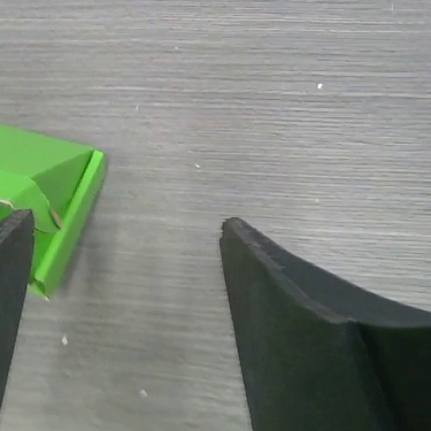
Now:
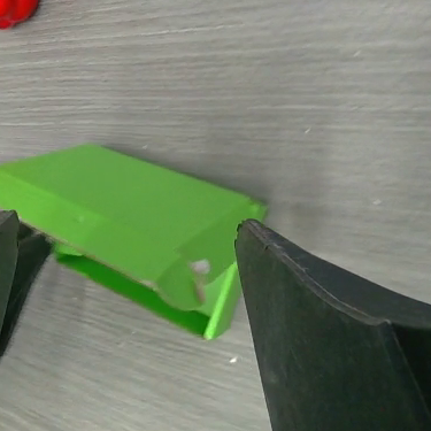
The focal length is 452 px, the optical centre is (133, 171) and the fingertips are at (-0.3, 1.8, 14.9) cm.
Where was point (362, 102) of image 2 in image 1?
[181, 85]
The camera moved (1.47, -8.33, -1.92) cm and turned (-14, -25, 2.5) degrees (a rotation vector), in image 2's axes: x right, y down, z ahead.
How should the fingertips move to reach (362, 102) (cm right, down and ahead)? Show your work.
Same point in image 1: (181, 85)
Lens distortion: small
Corrected for the turn = (181, 85) rotated by (14, 25, -2.5) degrees = (414, -73)
Disparity in y = -73 - 102 = -175 px
Pixels from centre = -73 - 171 = -244 px
Depth = (focal length × move down - pixels from centre × move ahead) / disparity = (452 × (-8.33) - (-244) × (-1.92)) / (-175) = (-3765.16 - 468.48) / (-175) = -4233.64 / (-175) = 24.2 cm
Right of the camera = (x - centre x) × depth / focal length = (362 - 133) × 24.2 / 452 = 12.3 cm
Down from the camera = (y - centre y) × depth / focal length = (102 - 171) × 24.2 / 452 = -3.7 cm
Offset = (right, down, depth) - fingertips = (12.3, -3.7, 24.2) - (-0.3, 1.8, 14.9) = (12.6, -5.5, 9.3) cm
Would closing now pinch that exact spot? no
